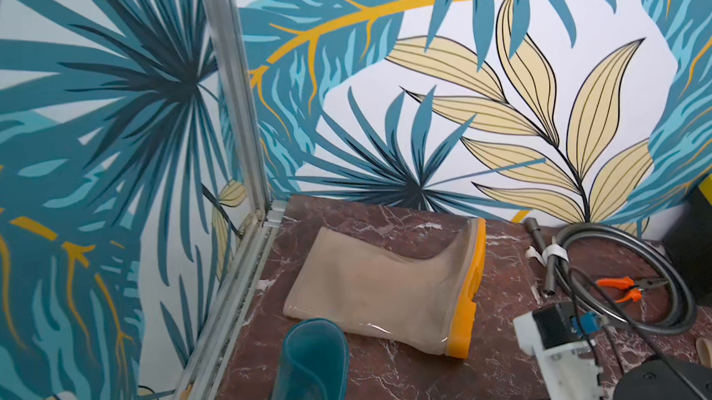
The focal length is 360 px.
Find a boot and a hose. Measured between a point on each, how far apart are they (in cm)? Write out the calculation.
Boot: at (390, 296), depth ≈ 53.8 cm
Hose: at (680, 318), depth ≈ 58.4 cm
Offset in the image plane ≈ 48.0 cm
Depth offset = 58.4 - 53.8 = 4.6 cm
Straight-line distance = √(offset in the image plane² + depth offset²) = √(48.0² + 4.6²) = 48.2 cm
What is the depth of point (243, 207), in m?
0.68
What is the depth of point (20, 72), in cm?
24.6
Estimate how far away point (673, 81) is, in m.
0.52
